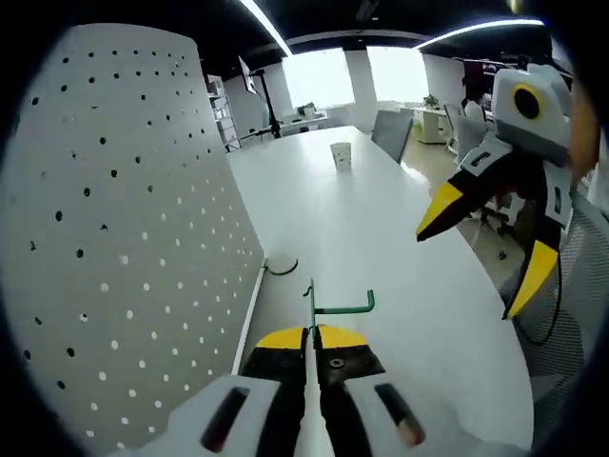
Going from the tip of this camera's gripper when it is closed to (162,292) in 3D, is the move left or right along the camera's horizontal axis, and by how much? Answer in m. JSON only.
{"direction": "left", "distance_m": 0.108}

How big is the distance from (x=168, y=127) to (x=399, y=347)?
1.049 feet

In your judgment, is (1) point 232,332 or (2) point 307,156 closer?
(1) point 232,332

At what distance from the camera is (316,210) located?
450 mm

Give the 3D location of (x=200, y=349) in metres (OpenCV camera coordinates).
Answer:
(-0.100, 0.108, 0.144)

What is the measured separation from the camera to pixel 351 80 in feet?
13.034

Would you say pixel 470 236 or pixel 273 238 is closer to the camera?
pixel 273 238

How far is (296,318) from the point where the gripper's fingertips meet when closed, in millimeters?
132

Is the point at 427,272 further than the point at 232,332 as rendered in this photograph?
Yes

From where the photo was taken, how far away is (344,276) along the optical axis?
11.11 inches

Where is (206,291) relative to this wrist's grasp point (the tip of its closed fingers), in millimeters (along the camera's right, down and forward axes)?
(-98, 8, 51)

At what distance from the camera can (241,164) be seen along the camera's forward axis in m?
1.064

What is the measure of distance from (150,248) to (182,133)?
11.5cm

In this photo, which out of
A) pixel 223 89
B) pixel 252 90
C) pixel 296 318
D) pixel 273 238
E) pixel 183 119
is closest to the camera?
pixel 183 119

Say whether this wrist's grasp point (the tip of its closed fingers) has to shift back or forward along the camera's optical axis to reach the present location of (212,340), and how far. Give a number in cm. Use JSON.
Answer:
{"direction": "forward", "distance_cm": 4.2}

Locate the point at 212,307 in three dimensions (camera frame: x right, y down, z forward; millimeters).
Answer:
(-97, 77, 180)

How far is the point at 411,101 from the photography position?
4.079 metres

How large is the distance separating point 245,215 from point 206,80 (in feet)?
14.781

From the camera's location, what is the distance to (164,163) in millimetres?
131

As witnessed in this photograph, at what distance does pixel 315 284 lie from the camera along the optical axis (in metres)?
0.282

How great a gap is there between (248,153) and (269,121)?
2.610ft

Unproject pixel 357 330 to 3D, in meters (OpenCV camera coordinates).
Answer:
(0.057, 0.113, 0.209)

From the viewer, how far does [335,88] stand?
409.0cm

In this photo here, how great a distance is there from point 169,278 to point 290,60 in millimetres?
5602

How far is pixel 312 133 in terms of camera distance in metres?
1.453

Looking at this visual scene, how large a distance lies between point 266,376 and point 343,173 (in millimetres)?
610

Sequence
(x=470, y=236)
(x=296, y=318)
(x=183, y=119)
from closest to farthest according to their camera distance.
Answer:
(x=183, y=119)
(x=296, y=318)
(x=470, y=236)
